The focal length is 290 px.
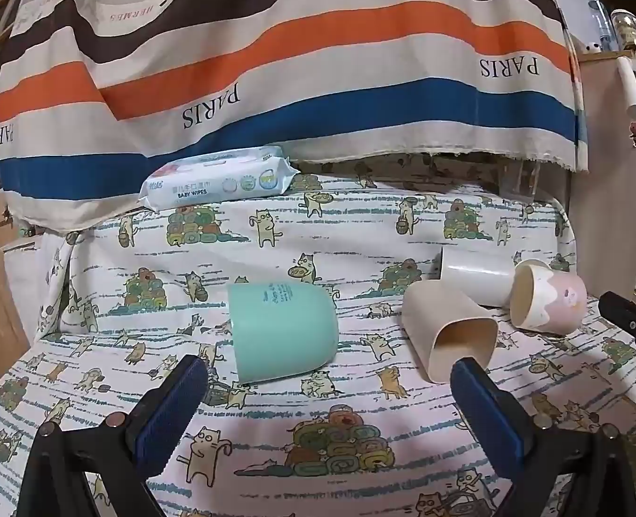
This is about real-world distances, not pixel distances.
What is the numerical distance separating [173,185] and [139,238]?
0.088 m

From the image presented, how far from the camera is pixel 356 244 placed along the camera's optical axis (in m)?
0.396

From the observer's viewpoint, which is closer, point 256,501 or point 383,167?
point 256,501

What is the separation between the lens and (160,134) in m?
0.384

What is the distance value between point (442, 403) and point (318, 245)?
0.833ft

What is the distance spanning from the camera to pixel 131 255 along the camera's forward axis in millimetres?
347

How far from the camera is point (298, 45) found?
34.6 centimetres

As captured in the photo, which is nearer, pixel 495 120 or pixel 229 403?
pixel 229 403

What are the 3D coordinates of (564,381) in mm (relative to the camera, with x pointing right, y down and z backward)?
(251, 122, -194)

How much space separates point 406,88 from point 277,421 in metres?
0.434

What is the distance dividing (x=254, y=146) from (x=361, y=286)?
275mm

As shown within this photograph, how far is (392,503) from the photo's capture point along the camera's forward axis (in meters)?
0.126

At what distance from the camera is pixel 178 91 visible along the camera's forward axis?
0.354 m

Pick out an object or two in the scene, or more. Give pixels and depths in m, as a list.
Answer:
- hanging striped cloth (281, 53): 0.354 m
- beige square cup (450, 336): 0.272 m
- mint-green cup (281, 329): 0.219 m
- white cylinder cup (476, 275): 0.349 m

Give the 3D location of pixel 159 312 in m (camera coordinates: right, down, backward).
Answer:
(-0.231, 0.076, -0.371)

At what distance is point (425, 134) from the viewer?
1.160 ft

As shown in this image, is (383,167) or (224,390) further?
(383,167)

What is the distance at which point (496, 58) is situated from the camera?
0.346m
